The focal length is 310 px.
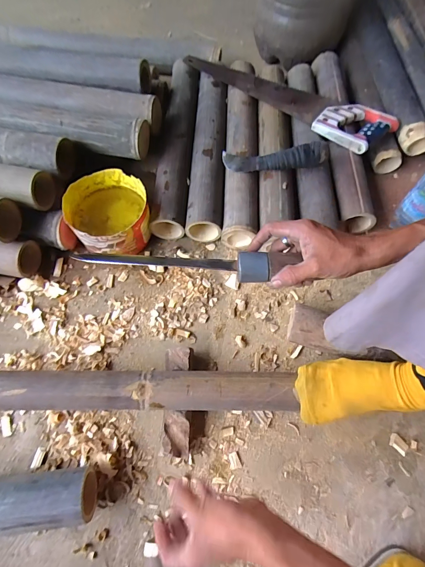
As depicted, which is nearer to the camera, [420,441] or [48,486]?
[48,486]

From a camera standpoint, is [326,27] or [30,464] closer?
[30,464]

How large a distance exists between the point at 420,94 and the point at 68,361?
2.878 ft

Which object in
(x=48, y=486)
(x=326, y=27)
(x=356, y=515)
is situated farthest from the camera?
(x=326, y=27)

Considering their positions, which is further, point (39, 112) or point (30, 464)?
point (39, 112)

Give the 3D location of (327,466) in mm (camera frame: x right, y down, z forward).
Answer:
(181, 286, 480)

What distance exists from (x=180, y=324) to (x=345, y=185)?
0.42 meters

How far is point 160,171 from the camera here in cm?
63.1

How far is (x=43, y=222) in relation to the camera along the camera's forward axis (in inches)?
22.91

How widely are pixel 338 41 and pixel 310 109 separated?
284 millimetres

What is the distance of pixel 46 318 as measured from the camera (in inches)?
22.17

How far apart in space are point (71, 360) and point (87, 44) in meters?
0.88

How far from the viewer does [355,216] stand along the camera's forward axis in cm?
57.7

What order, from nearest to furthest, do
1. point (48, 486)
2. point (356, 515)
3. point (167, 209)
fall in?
point (48, 486) < point (356, 515) < point (167, 209)

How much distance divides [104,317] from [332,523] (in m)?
0.49

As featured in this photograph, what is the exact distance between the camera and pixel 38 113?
60.7 cm

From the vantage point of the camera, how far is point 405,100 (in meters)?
0.64

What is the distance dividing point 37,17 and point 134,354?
1233mm

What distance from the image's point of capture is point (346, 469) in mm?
480

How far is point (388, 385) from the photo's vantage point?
1.366ft

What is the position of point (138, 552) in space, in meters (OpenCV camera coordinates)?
(-0.105, 0.382, 0.436)

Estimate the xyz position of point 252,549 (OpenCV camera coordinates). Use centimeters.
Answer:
(3.5, 23.1, 26.7)

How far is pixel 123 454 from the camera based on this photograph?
480mm
